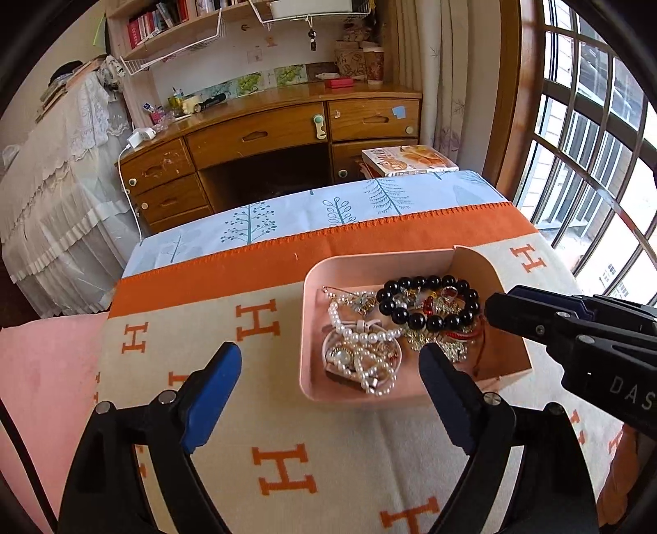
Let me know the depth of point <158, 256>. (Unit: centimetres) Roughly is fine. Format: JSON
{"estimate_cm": 34}
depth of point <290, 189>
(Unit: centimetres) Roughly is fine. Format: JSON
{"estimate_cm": 113}
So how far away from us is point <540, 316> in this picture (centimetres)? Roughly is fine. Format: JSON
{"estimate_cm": 9}
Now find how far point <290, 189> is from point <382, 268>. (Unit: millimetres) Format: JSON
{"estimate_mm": 1008}
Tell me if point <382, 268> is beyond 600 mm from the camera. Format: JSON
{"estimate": false}
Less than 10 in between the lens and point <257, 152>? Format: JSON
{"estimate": false}
